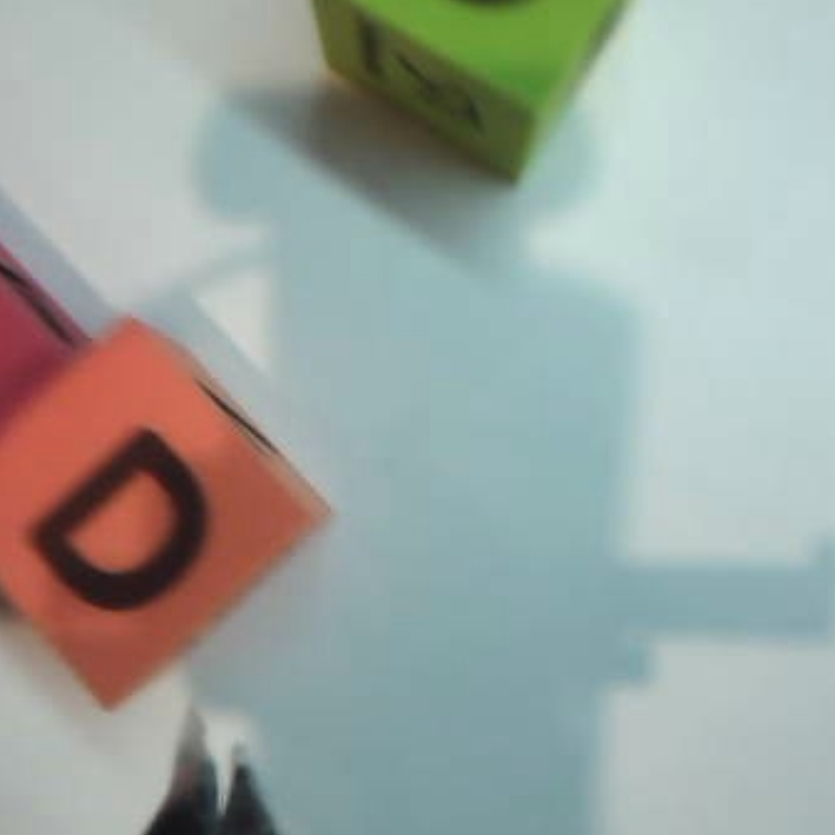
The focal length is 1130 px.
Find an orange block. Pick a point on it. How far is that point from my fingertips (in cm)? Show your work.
Where the fingertips would meet: pixel (219, 793), depth ~ 9.6 cm
Orange block: pixel (125, 505), depth ~ 20.5 cm
Ahead = object depth - fingertip depth = 20.5 - 9.6 = 10.9 cm
Right of the fingertips ~ -2.7 cm
Down from the fingertips ~ -1.0 cm
Distance = sqrt(ahead**2 + right**2 + down**2) = sqrt(10.9**2 + (-2.7)**2 + (-1.0)**2) = 11.3 cm
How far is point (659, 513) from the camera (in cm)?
24.7
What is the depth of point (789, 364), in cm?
24.7
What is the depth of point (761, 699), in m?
0.242
